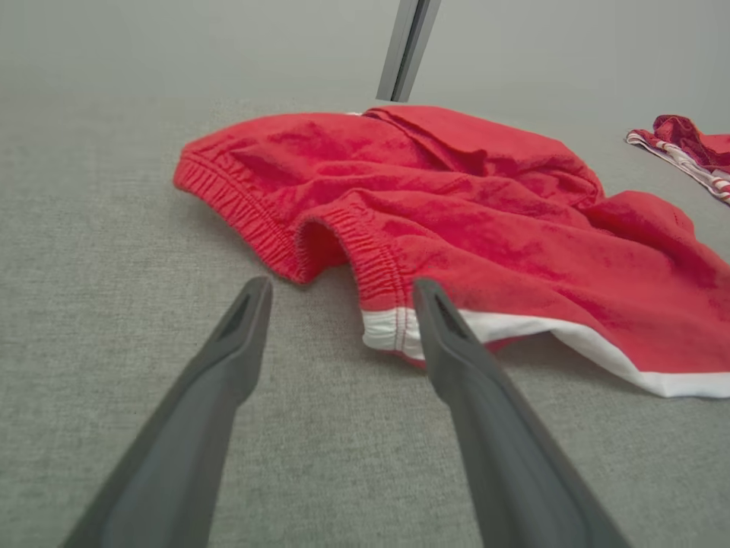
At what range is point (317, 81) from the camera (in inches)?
25.05

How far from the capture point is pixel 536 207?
21.6cm

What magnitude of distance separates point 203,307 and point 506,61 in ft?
2.399

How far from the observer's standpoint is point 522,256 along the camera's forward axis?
0.197m

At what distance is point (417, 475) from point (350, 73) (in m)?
0.652

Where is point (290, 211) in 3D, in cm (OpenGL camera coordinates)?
(-3.6, 3.0, -17.9)

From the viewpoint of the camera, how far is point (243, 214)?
0.173 metres

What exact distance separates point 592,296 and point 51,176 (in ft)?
0.988

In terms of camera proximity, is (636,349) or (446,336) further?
(636,349)

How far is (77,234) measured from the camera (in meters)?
0.175

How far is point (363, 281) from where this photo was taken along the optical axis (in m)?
0.141

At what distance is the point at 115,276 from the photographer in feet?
0.538

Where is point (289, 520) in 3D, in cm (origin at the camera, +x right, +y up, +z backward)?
(-2.5, -8.3, -12.5)

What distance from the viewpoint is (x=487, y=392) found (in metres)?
0.070

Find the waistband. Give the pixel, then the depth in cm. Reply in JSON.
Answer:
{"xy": [362, 252], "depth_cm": 14.2}

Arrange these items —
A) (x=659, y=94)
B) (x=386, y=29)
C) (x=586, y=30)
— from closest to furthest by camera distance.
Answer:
(x=386, y=29)
(x=586, y=30)
(x=659, y=94)

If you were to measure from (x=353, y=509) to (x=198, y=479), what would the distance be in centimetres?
8.8

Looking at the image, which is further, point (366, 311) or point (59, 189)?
point (59, 189)
